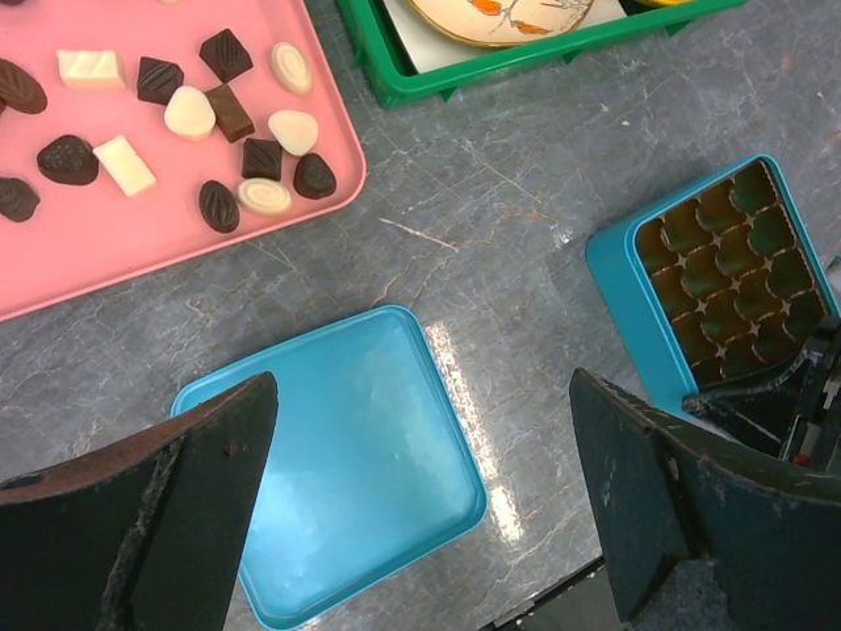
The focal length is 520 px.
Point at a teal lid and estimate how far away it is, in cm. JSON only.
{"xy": [343, 460], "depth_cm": 38.1}
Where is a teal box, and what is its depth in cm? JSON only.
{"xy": [723, 276], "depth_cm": 44.2}
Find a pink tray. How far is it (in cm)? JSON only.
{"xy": [159, 237], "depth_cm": 35.1}
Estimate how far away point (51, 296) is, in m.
0.330
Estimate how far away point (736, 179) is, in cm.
43.9
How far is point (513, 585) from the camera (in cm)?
41.8
